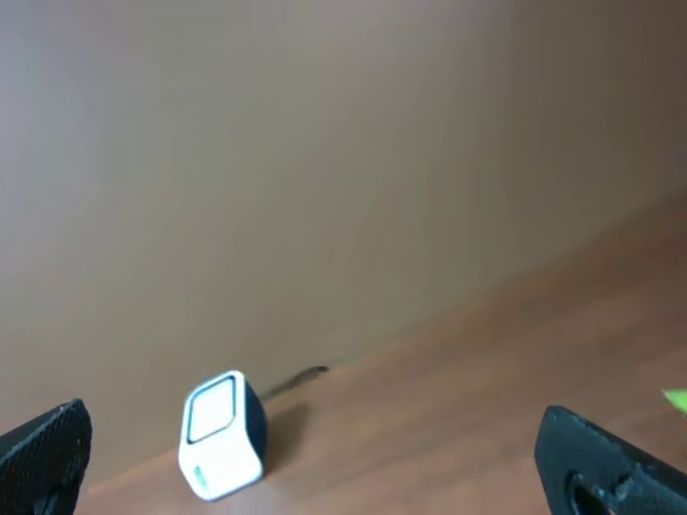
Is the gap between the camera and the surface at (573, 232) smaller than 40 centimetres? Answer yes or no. no
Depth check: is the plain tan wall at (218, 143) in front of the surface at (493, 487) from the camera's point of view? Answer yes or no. no
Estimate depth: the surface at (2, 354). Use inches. about 25 inches
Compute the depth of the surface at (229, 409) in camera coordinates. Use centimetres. about 54 centimetres
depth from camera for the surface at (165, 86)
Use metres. about 0.55 metres
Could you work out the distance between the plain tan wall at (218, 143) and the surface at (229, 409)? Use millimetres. about 326 millimetres
